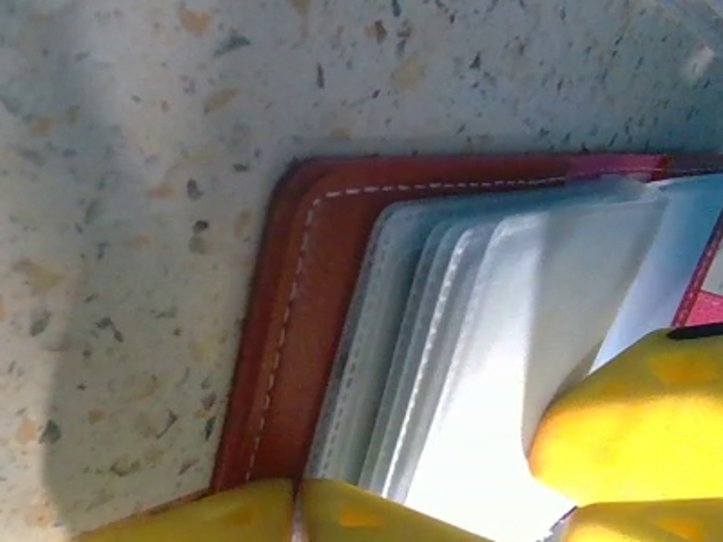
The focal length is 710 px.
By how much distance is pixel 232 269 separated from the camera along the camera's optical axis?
7.2 cm

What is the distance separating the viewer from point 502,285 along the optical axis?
94 mm

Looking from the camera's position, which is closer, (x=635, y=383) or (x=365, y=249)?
(x=365, y=249)

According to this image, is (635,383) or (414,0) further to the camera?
(635,383)

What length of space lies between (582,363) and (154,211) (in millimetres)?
99

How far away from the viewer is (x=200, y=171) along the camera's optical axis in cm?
6.3

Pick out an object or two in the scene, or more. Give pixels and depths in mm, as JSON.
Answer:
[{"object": "red stitched cover", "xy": [305, 310], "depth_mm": 78}]

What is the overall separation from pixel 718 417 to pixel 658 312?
0.05 metres

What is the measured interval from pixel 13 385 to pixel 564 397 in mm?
103

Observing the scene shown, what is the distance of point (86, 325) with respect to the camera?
61 mm

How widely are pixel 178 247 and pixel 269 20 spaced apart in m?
0.02

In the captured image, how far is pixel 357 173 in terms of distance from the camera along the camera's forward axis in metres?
0.08

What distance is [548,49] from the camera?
0.10 metres

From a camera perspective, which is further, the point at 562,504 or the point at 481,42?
the point at 562,504

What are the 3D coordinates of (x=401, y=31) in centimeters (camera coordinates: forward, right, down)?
(7.6, 0.4, -2.6)

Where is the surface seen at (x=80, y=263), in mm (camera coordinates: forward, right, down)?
(58, -24, -1)

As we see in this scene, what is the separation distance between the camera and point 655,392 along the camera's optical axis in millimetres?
131

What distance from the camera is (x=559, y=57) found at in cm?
10.4
